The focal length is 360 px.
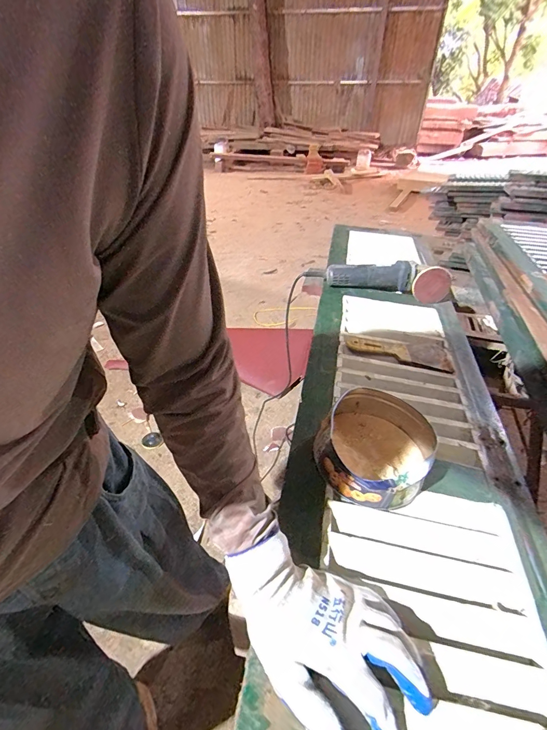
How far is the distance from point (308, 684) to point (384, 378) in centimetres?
45.4

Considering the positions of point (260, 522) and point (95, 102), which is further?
point (260, 522)

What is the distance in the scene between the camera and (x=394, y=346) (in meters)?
0.719

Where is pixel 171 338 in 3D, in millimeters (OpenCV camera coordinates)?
(-80, -20, 284)

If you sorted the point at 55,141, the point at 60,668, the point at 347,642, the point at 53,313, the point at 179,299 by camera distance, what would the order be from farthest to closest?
1. the point at 60,668
2. the point at 347,642
3. the point at 179,299
4. the point at 53,313
5. the point at 55,141

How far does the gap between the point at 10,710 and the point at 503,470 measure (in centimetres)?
65.5

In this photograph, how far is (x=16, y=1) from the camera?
137 millimetres

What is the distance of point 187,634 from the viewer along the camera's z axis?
29.69 inches

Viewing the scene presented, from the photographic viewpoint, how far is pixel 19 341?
17.5 centimetres

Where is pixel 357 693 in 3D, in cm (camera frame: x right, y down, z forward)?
(6.6, 25.7, 28.5)

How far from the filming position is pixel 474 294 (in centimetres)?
114.6

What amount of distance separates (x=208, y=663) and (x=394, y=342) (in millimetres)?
932

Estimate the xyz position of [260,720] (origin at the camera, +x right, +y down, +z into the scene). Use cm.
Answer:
(-1.1, 28.3, 28.9)

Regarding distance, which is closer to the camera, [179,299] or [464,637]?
[179,299]

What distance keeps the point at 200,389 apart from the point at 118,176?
0.178 metres

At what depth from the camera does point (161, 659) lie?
938 millimetres

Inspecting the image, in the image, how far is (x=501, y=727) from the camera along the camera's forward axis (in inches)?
11.92

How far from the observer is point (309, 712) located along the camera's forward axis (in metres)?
0.280

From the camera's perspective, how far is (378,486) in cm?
41.2

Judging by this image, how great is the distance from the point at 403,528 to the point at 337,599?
14.6 cm

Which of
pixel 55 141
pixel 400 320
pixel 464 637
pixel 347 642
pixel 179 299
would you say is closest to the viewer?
pixel 55 141

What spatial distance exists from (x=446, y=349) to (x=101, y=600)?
70.4 centimetres

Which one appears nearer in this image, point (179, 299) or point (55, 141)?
point (55, 141)
